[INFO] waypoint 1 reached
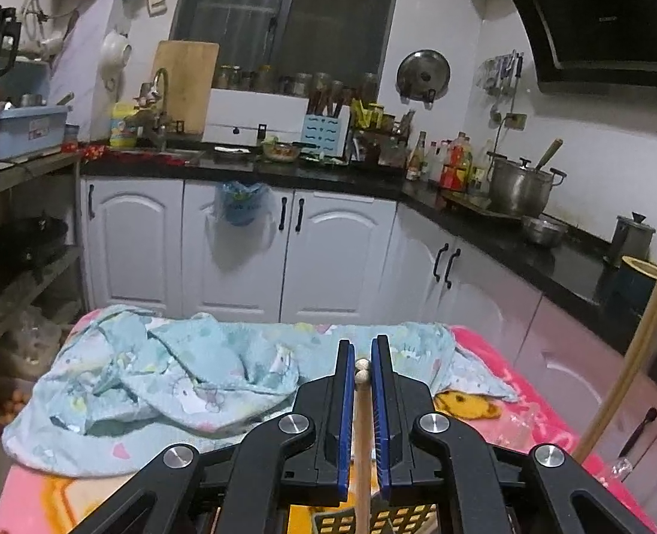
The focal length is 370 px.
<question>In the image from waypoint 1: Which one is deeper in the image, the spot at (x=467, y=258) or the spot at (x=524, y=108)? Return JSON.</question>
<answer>{"estimate": "spot at (x=524, y=108)"}</answer>
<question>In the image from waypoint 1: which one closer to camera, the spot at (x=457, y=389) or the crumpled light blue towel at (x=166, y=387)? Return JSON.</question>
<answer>{"estimate": "crumpled light blue towel at (x=166, y=387)"}</answer>
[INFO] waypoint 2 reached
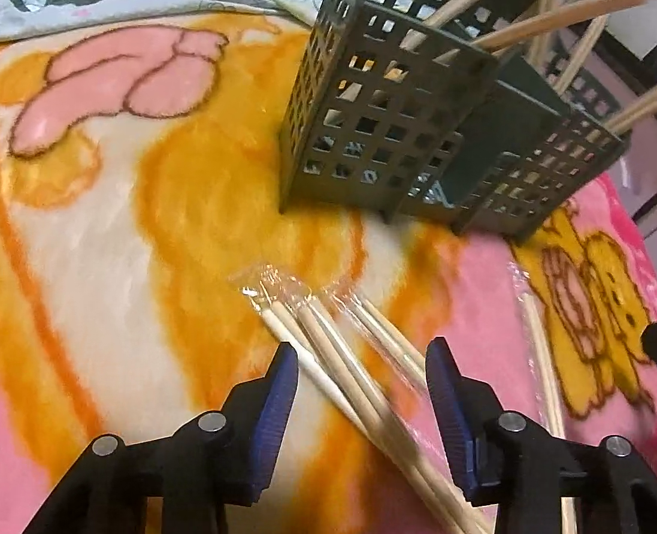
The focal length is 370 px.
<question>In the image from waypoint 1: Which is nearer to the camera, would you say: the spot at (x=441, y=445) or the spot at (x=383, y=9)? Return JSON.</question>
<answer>{"estimate": "spot at (x=441, y=445)"}</answer>
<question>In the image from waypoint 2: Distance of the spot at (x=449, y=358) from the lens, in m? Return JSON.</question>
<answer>{"estimate_m": 0.10}</answer>
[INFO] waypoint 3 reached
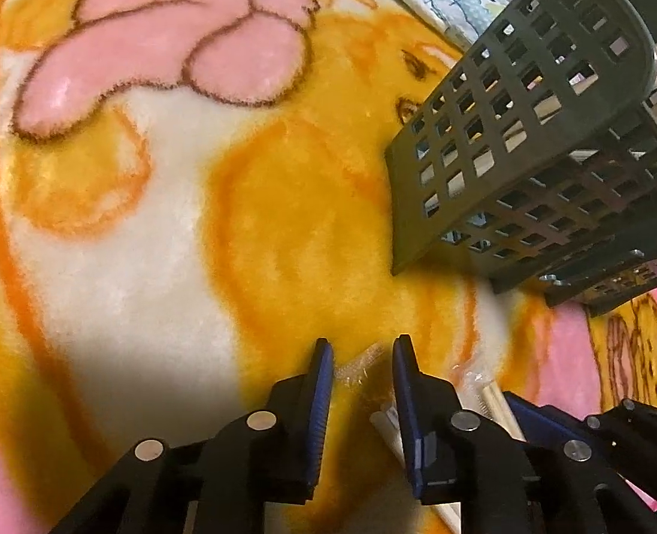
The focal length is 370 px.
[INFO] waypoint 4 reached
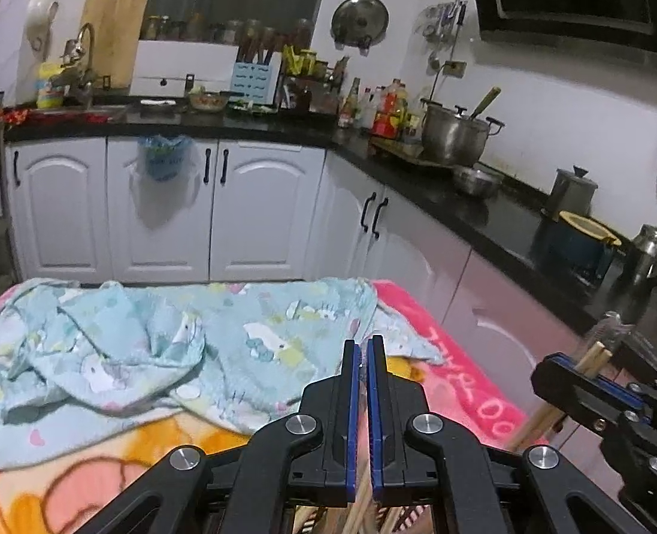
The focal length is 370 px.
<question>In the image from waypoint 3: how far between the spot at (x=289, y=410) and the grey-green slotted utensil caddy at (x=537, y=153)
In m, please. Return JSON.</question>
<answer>{"estimate_m": 0.09}</answer>
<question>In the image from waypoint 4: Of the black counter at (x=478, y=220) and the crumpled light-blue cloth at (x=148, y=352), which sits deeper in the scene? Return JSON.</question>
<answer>{"estimate": "black counter"}</answer>
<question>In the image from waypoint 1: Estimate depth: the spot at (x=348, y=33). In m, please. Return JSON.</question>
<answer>{"estimate_m": 1.72}</answer>
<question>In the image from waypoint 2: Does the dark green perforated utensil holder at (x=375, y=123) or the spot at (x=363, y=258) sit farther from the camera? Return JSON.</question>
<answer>{"estimate": "spot at (x=363, y=258)"}</answer>
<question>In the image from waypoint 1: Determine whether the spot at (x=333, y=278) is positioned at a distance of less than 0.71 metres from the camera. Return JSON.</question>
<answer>{"estimate": false}</answer>
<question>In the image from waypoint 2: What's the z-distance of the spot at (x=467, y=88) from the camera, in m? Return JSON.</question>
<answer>{"estimate_m": 0.13}</answer>
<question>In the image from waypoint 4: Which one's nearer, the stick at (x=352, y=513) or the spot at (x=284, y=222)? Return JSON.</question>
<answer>{"estimate": "stick at (x=352, y=513)"}</answer>
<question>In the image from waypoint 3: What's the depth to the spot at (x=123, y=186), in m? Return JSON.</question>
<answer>{"estimate_m": 0.11}</answer>
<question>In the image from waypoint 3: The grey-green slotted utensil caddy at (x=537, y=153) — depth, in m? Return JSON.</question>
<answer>{"estimate_m": 0.08}</answer>
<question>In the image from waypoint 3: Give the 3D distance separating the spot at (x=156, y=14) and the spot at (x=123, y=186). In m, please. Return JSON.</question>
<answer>{"estimate_m": 0.11}</answer>
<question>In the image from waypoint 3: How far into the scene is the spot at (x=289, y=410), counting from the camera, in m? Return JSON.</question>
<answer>{"estimate_m": 0.09}</answer>
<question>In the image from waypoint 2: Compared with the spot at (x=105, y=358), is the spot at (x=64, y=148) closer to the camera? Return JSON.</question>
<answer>{"estimate": false}</answer>
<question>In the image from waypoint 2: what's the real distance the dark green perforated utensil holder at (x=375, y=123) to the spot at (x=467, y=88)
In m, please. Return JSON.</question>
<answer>{"estimate_m": 0.04}</answer>
